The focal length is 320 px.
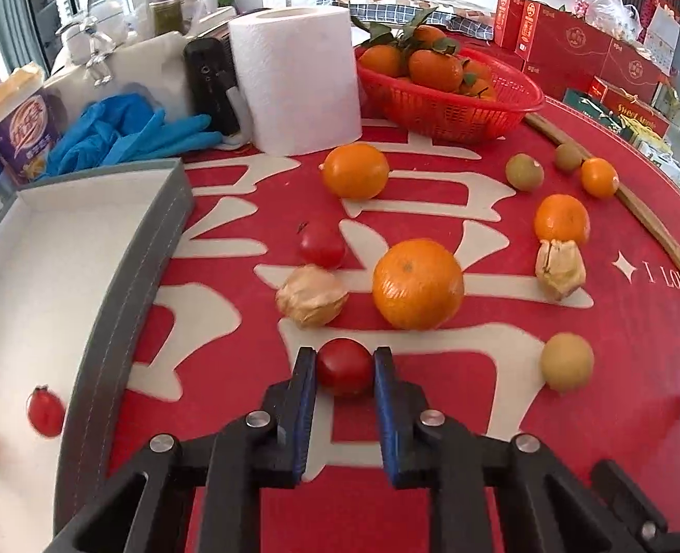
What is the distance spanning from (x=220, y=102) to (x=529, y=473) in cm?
26.7

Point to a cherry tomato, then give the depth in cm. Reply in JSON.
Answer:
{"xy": [343, 366], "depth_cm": 11.1}

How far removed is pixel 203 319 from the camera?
142mm

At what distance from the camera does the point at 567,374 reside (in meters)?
0.104

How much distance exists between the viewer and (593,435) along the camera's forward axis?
10.1cm

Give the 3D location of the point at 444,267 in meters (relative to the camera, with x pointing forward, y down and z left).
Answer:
(0.118, -0.003, -0.040)

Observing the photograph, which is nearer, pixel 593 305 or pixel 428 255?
pixel 428 255

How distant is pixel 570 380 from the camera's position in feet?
0.338

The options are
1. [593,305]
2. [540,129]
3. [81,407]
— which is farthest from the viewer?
[540,129]

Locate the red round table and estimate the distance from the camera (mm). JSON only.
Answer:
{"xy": [402, 534], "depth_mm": 88}

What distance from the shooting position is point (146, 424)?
111mm

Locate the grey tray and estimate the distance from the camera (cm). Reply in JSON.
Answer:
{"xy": [107, 349], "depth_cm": 11.1}

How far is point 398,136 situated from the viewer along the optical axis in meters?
0.226

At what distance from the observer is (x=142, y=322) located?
0.139 metres

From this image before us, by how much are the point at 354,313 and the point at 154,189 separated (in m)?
0.139

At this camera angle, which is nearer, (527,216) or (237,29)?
(237,29)

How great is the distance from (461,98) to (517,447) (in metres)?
0.190

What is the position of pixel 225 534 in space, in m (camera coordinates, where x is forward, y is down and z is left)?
(0.040, 0.046, 0.021)

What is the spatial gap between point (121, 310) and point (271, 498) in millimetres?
104

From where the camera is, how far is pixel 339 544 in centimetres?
8.7
